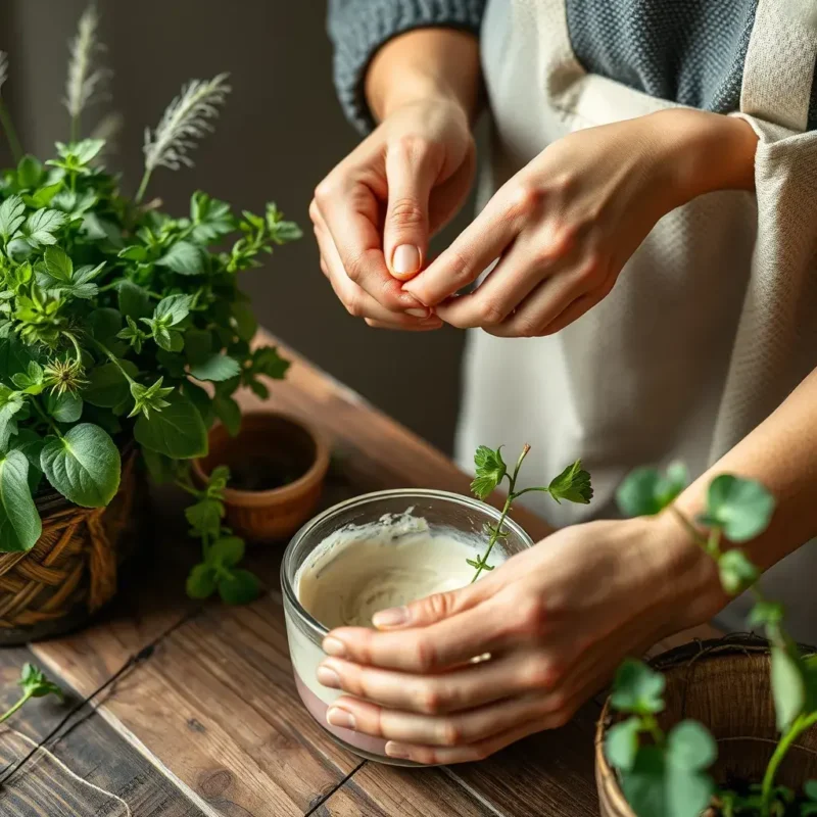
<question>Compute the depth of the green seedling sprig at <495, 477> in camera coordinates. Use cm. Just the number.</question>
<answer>67.1</answer>
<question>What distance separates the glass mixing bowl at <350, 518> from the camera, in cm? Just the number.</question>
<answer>75.5</answer>
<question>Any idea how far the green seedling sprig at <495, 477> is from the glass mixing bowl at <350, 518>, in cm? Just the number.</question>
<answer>11.3</answer>
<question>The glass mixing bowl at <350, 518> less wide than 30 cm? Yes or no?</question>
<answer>yes</answer>
